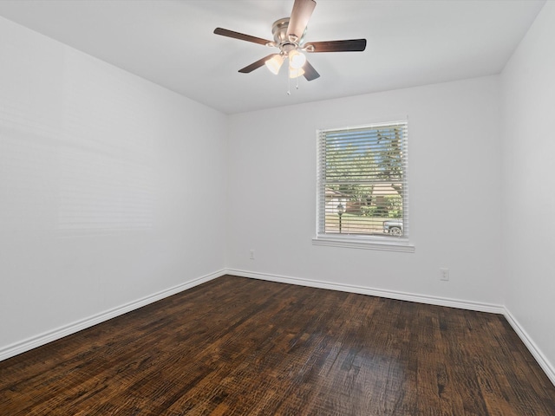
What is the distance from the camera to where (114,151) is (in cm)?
291

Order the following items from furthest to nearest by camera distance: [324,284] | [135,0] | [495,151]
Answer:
[324,284], [495,151], [135,0]

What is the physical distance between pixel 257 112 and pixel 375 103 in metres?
1.67

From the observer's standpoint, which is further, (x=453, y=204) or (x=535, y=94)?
(x=453, y=204)

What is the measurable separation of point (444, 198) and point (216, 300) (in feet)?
9.24

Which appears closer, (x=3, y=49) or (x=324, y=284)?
(x=3, y=49)

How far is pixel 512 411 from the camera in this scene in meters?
1.61

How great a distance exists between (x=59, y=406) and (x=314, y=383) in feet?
4.79

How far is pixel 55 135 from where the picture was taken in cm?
244

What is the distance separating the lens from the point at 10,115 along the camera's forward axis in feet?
7.11

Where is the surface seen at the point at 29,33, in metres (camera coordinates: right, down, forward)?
(-1.92, -1.35, 2.26)

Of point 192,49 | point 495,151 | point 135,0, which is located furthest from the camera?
point 495,151

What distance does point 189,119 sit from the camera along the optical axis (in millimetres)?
3830

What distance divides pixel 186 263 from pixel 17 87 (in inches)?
95.6

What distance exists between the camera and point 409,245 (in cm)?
338

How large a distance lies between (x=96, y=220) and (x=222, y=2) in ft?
7.05

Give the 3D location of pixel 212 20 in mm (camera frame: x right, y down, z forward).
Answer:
(-472, -1372, 2131)

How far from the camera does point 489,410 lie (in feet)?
5.30

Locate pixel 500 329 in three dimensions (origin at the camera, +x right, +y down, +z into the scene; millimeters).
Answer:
(2010, 1097, 2625)

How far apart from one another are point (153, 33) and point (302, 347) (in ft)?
9.06

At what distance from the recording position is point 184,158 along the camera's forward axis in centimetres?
377

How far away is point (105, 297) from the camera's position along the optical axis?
282 centimetres
